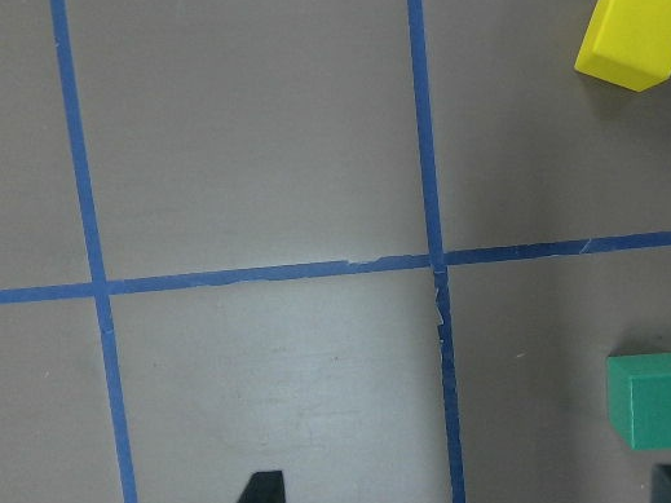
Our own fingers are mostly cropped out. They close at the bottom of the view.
<question>Lateral shift needed to align the end effector with the yellow cube at (636, 30) in centimeters? Return JSON. Use signs: + is left.</question>
<answer>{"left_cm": -11.5}</answer>
<question>In the wrist-mounted camera's frame, is an up or a down shift needed to point at the yellow cube at (636, 30)? Return JSON.</question>
<answer>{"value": "up"}</answer>
<question>Is the green cube at (661, 400) less than 40 cm from where the fingers end? Return JSON.</question>
<answer>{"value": true}</answer>
